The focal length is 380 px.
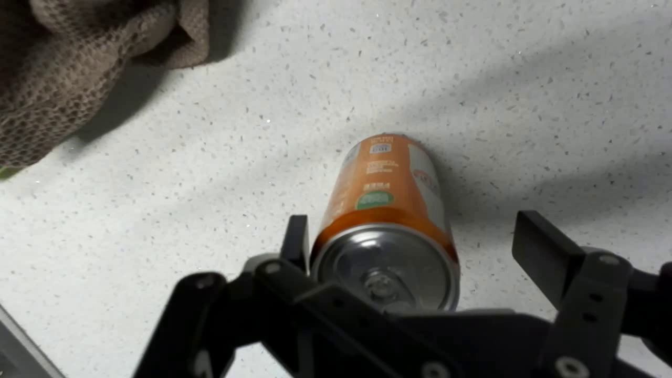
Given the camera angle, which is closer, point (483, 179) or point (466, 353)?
point (466, 353)

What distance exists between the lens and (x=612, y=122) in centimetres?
20.2

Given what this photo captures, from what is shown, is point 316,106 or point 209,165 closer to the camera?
point 316,106

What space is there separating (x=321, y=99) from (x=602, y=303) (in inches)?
6.56

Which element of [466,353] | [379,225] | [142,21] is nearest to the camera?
[466,353]

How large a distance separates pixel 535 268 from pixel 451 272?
0.03 m

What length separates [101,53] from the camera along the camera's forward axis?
19.8 centimetres

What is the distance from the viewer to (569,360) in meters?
0.07

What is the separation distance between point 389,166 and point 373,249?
1.94 inches

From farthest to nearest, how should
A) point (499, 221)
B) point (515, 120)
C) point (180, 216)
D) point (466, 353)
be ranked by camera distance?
point (180, 216)
point (499, 221)
point (515, 120)
point (466, 353)

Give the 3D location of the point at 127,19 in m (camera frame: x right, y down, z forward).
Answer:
(-0.102, -0.080, 0.185)

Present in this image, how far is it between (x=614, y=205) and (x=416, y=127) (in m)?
0.12

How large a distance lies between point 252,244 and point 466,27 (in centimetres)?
18.8

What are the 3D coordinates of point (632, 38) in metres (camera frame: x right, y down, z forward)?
(0.142, -0.071, 0.185)

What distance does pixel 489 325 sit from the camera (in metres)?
0.09

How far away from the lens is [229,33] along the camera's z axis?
0.689ft

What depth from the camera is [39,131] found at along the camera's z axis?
0.684ft

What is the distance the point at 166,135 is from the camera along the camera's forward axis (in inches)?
9.45

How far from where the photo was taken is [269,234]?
260 mm

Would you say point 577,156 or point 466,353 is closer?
point 466,353

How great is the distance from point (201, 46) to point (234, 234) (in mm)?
125

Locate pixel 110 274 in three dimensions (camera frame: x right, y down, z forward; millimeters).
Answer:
(-176, 69, 294)

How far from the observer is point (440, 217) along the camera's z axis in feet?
0.49
